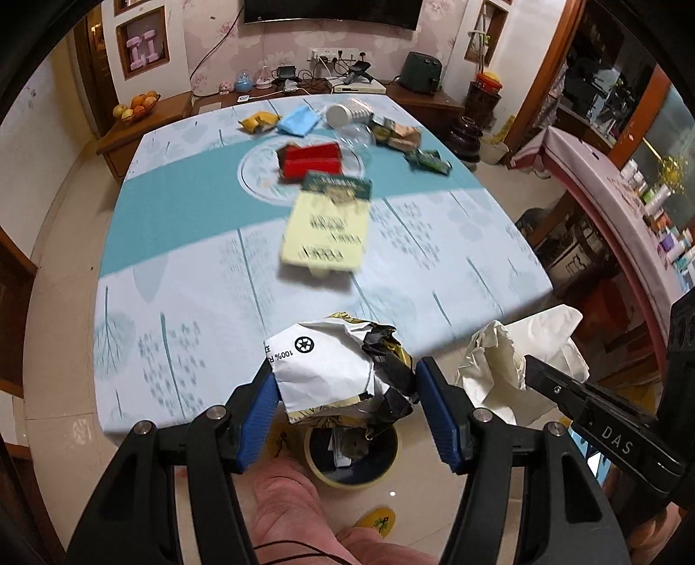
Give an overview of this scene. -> A room is seen from above a table with a blue and white cloth, where wrappers, a pale box and other small items are scattered. Grippers in the foreground hold crumpled packaging, with an open round bin below. A screen hangs on the far wall, and a side table with many bottles stands on the right.
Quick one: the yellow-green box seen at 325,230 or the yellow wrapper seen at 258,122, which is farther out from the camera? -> The yellow wrapper is more distant.
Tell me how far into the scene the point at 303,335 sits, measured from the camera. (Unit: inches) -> The depth is 4 in.
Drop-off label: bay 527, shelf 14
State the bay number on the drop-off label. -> The bay number is 527.
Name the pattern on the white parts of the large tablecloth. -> Plant and leaf shapes
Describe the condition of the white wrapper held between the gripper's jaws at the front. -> The wrapper is crumpled.
